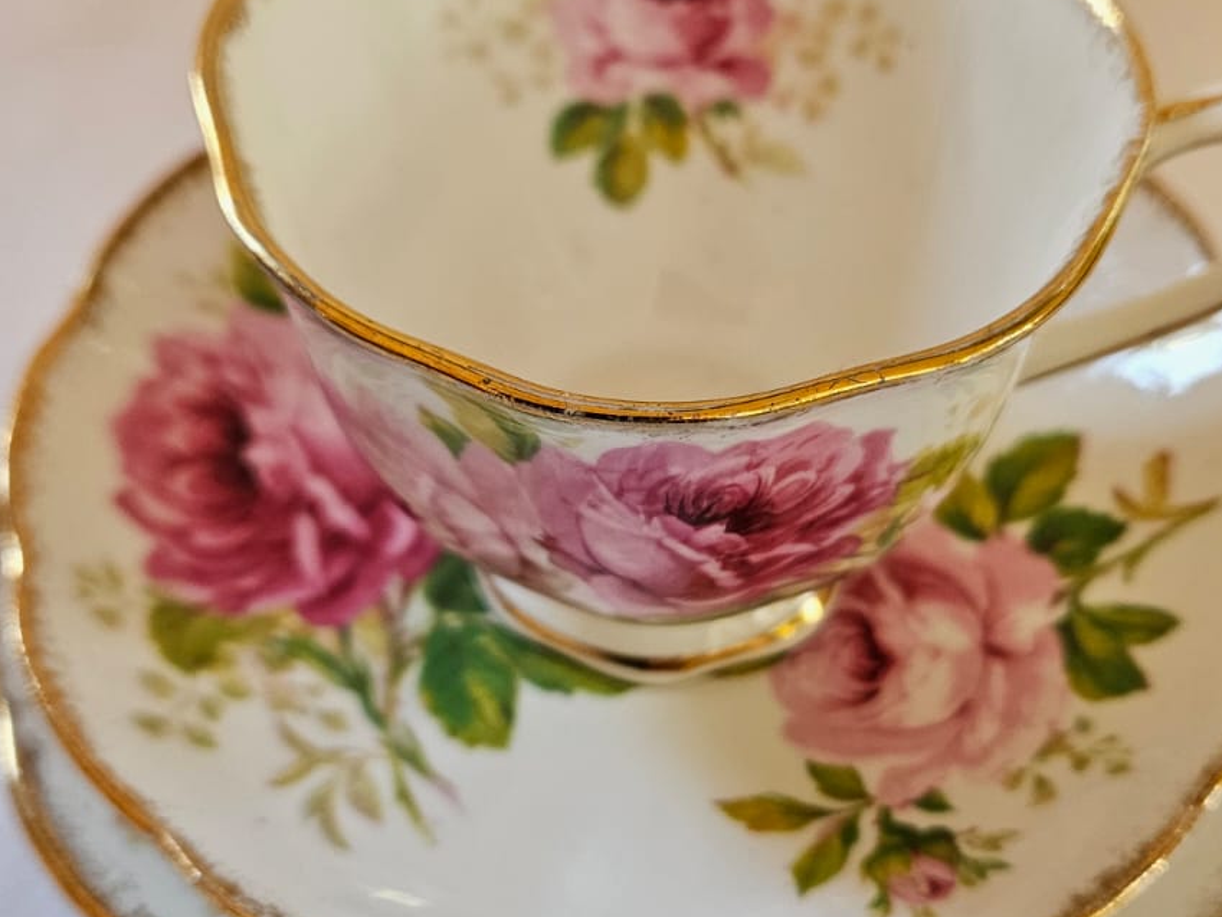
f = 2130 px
### Now find how far the spot at [664, 798] is from the teacup foot at [662, 639].
0.020 m

### What's the camera's distance to the teacup foot?
0.225 m

### please estimate depth for the spot at [664, 798]
0.212 m

### Is the spot at [164, 598] more than 0.1 m from where the picture was taken? Reply YES or NO.
YES

### Give me the range from the camera to the spot at [723, 661].
0.227 m

### Estimate the camera's range to the spot at [25, 470].
0.223 m

